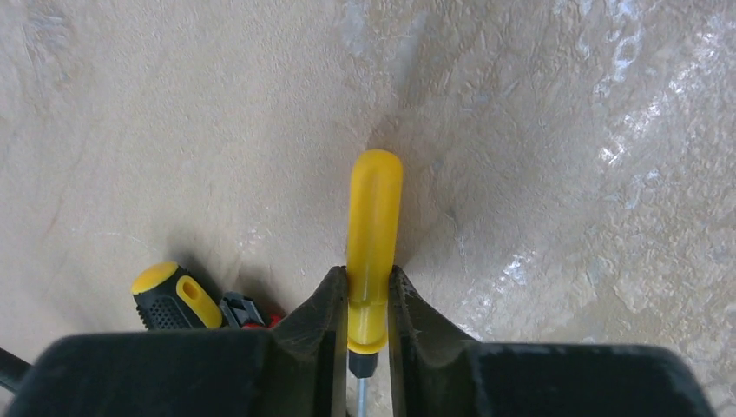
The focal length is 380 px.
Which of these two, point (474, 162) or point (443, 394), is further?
point (474, 162)

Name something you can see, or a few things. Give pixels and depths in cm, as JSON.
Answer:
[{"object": "black-yellow screwdriver", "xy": [168, 291], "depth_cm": 15.9}]

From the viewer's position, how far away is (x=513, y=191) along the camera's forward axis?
13.0 centimetres

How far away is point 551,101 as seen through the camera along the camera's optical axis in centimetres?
11.5

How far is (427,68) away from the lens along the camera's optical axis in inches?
4.70

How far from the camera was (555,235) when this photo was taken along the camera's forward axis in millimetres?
134

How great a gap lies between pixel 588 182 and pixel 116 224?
20.4 cm

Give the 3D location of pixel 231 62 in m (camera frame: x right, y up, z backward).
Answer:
(-0.051, 0.053, -0.133)

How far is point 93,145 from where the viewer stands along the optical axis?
0.533 feet

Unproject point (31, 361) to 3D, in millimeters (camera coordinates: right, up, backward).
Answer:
(-234, -101, -254)

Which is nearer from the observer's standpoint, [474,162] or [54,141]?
[474,162]

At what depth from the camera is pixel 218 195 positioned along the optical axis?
0.159 metres

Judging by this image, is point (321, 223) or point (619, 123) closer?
point (619, 123)

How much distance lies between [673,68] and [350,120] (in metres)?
0.097

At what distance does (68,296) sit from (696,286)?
0.301 meters

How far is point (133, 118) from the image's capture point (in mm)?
152

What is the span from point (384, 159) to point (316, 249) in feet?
0.185

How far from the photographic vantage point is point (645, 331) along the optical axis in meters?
0.142
